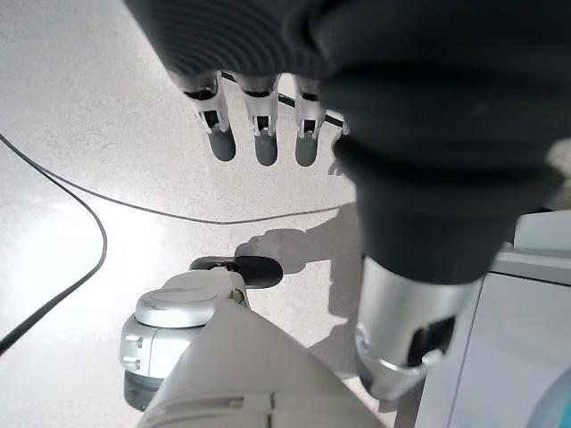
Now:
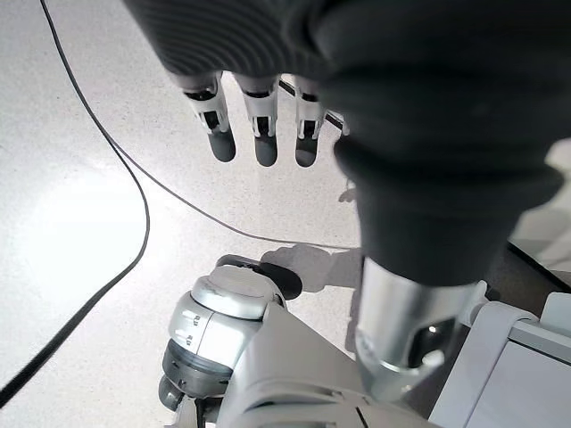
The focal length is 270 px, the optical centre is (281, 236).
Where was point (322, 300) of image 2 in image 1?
[306, 277]
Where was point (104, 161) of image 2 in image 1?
[41, 194]
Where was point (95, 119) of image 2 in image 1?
[19, 152]
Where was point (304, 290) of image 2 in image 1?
[286, 273]
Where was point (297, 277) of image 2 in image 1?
[275, 263]
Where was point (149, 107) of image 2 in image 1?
[73, 124]
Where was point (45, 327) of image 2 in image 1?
[32, 378]
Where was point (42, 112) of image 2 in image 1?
out of view
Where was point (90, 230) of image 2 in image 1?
[48, 269]
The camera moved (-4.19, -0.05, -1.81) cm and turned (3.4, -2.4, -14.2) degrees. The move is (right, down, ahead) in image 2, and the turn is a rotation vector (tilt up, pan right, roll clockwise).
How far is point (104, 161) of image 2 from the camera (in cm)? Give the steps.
Same point in image 1: (41, 194)
Lens distortion: small
With the camera's turn undone = (41, 194) rotated by (-3.4, 2.4, 14.2) degrees = (78, 158)
Parallax in x = 78 - 104 = -26 px
Pixels from centre = 78 - 281 = -203 px
Depth = (focal length * move right - pixels from centre * move ahead) / parallax = (270 * (-4.19) - (-203) * (-1.81)) / (-26) = (-1131.3 - 367.43) / (-26) = -1498.73 / (-26) = 57.6 cm
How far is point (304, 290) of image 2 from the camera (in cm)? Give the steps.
Same point in image 1: (286, 273)
Lens distortion: small
With the camera's turn undone = (286, 273) rotated by (-3.4, 2.4, 14.2) degrees = (286, 291)
Parallax in x = 286 - 304 = -18 px
Pixels from centre = 286 - 281 = 5 px
Depth = (focal length * move right - pixels from centre * move ahead) / parallax = (270 * (-4.19) - 5 * (-1.81)) / (-18) = (-1131.3 - (-9.05)) / (-18) = -1122.25 / (-18) = 62.3 cm
